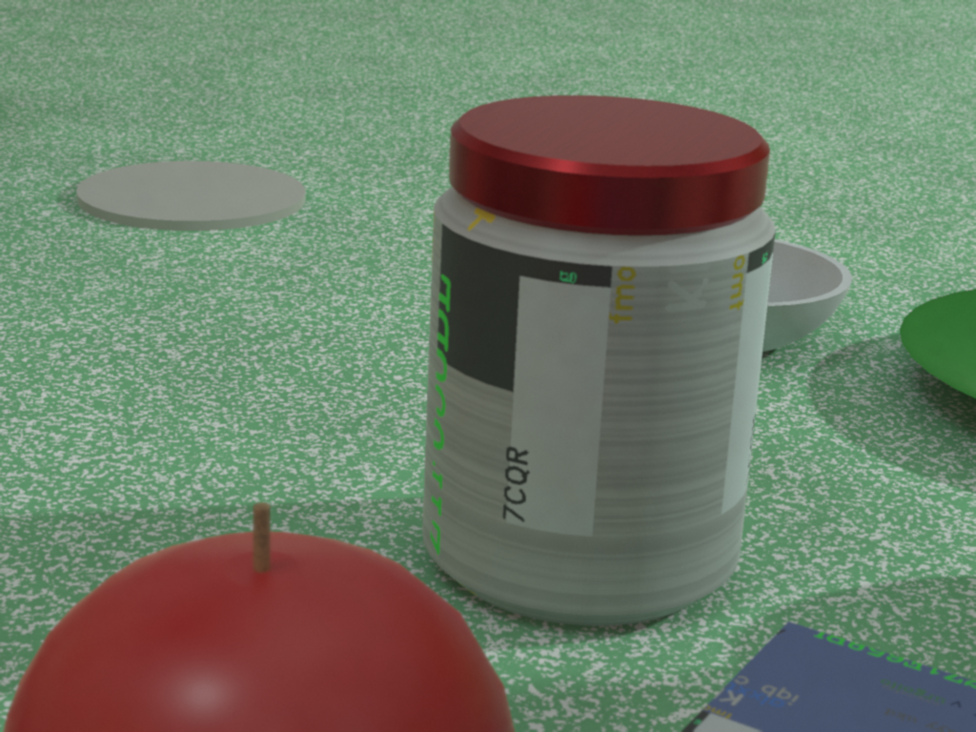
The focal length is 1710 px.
What's the camera's distance to the coaster at x=191, y=195? -> 69cm.
Estimate the distance from the camera to the jar at x=595, y=355. -> 36cm.
Is it the case that pixel x=899, y=163 lies farther from the camera than pixel x=516, y=105? Answer yes or no. -> Yes.
Say how far the coaster at x=191, y=195 is from the jar at x=595, y=355. -> 37cm.
Along the viewing direction, how far away is pixel x=765, y=62? -> 104cm.
